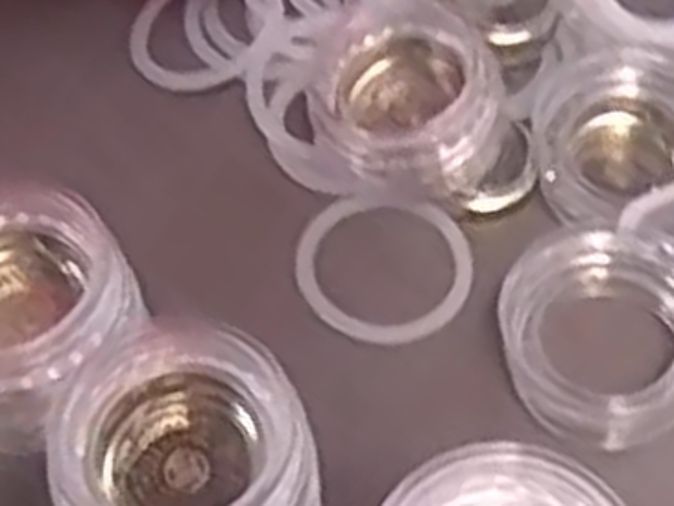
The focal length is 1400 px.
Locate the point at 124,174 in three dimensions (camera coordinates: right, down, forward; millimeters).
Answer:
(-76, -28, 508)

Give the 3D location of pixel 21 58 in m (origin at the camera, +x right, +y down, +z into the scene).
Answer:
(-0.117, -0.073, 0.527)

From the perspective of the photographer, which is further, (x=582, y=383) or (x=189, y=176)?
(x=189, y=176)

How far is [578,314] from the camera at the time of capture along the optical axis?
45.4 cm

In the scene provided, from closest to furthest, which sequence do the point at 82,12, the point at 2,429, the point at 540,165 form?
the point at 2,429
the point at 540,165
the point at 82,12

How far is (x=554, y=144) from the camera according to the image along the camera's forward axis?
0.488 meters

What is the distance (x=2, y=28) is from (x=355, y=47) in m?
0.138

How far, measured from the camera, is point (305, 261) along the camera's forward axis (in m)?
0.483

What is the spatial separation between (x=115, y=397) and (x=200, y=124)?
0.507 feet

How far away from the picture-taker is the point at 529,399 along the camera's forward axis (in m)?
0.449

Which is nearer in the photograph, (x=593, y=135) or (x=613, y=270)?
(x=613, y=270)

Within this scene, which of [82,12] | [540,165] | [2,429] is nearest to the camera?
[2,429]

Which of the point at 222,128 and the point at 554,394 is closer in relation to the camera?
the point at 554,394

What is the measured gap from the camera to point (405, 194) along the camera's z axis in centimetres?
48.2

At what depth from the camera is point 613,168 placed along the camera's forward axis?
1.642 feet

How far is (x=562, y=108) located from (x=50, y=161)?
0.605 feet

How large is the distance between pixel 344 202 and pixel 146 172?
7.3cm

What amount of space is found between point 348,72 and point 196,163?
0.208 ft

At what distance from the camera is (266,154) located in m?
0.502

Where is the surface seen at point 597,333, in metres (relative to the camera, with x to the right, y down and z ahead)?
(0.085, 0.026, 0.453)

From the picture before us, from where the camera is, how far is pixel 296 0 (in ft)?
1.731

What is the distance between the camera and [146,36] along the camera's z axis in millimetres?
534

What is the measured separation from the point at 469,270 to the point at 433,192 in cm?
3.0
